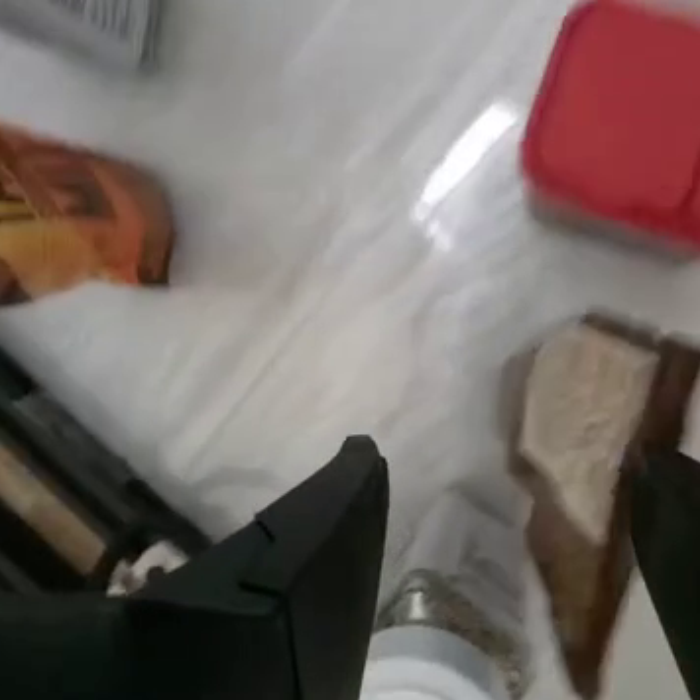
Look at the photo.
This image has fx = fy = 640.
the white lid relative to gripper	left 1.3 centimeters; down 4.1 centimeters; back 0.3 centimeters
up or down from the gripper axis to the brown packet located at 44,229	up
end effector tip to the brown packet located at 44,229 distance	14.8 centimeters
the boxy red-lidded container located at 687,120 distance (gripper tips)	8.3 centimeters
